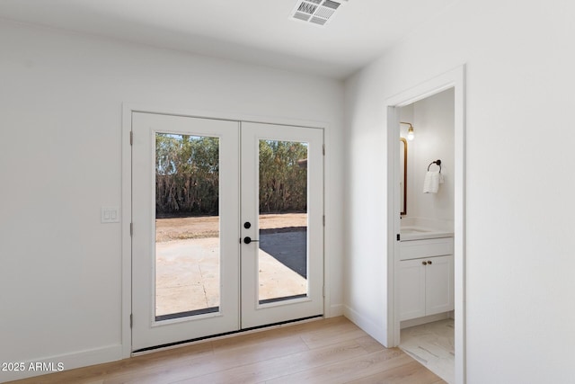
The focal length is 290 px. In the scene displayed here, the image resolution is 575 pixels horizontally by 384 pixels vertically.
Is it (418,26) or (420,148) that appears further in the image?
(420,148)

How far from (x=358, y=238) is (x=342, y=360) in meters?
1.12

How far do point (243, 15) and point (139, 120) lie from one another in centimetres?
120

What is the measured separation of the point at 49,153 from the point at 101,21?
1.06 meters

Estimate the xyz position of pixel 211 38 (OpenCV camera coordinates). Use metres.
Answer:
(-0.62, -1.26, 2.34)

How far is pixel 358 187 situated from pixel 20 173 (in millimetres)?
2830

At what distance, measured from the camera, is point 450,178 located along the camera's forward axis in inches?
125

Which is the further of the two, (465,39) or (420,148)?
(420,148)

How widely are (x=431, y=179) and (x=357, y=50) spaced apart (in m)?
1.66

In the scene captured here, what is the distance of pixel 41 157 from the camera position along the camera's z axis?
215cm

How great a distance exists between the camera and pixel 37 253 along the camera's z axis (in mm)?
2143

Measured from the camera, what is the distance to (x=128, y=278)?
237 cm

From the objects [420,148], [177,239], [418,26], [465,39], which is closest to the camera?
[465,39]

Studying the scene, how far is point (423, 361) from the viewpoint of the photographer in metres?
2.33

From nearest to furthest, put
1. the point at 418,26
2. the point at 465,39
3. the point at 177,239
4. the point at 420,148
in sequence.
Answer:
the point at 465,39
the point at 418,26
the point at 177,239
the point at 420,148

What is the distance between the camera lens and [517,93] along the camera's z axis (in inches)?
61.0

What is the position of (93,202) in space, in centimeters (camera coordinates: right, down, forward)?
(-155, 9, 229)

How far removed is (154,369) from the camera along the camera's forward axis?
2.21 metres

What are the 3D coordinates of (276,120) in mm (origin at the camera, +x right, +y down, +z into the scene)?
(-113, -713, 2873)

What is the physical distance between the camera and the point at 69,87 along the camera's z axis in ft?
7.32

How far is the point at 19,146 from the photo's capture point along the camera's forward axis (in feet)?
6.89

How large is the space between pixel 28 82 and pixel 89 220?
1112 mm

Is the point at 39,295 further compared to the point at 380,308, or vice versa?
the point at 380,308
